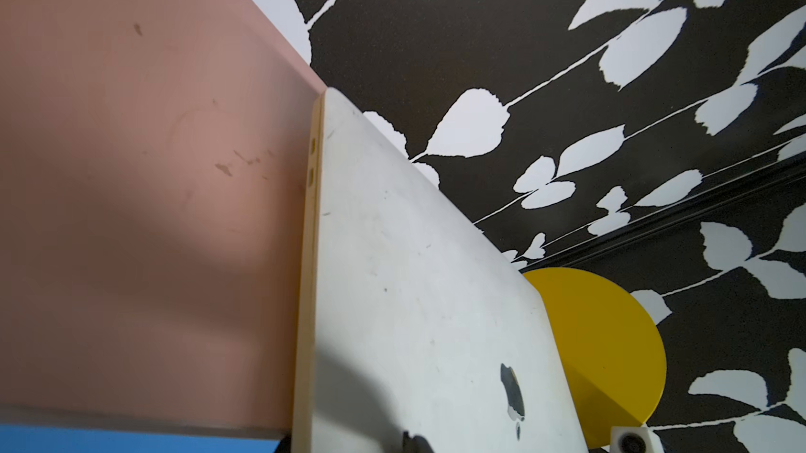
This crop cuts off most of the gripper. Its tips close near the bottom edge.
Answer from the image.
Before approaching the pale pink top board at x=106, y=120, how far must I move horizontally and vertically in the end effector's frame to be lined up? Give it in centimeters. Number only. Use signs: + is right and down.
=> [-6.8, -8.2]
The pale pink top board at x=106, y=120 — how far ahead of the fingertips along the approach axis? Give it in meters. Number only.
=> 0.034
